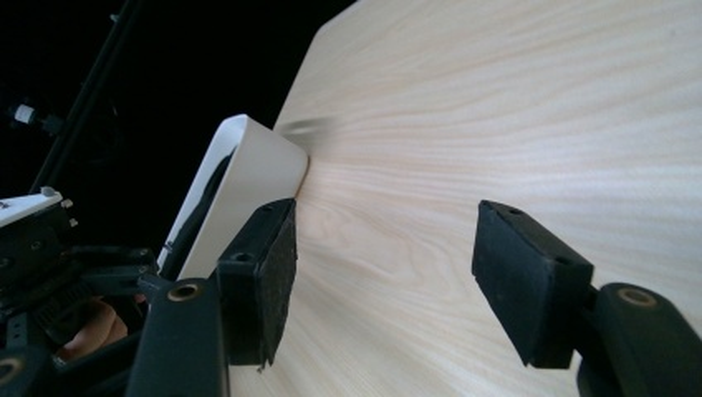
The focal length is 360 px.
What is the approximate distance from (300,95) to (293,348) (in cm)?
42.7

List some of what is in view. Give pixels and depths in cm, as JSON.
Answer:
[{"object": "bin", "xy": [255, 166], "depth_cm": 42.1}]

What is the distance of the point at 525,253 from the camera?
0.254ft

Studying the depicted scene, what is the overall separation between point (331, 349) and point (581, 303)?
0.824 ft

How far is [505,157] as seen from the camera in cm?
22.4

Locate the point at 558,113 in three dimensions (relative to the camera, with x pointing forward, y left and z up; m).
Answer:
(0.205, -0.120, 0.050)

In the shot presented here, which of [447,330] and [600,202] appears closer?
[600,202]

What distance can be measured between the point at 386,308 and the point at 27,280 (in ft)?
0.806

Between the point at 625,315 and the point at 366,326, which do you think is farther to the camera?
the point at 366,326

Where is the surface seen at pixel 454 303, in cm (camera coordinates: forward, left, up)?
(21.4, -6.2, -6.2)

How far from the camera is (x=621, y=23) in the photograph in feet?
0.634

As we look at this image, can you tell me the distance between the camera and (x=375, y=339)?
10.05 inches

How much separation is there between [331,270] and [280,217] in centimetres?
25.0

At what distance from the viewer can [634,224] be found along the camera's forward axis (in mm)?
155

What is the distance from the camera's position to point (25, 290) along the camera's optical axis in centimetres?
23.9

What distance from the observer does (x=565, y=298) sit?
70mm

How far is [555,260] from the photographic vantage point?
2.71 inches

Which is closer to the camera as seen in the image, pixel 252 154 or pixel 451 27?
pixel 451 27
